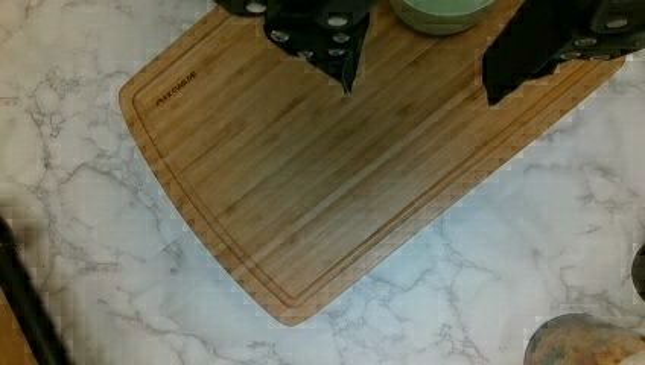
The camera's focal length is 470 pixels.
The spot at 467,38 has a depth from the camera of 0.431 meters.
The spot at 467,38 lies at a distance from the rounded bamboo cutting board seen at 320,175 of about 0.185 meters.
A straight line from the spot at 308,233 to the spot at 262,318 would be 0.095 meters long.
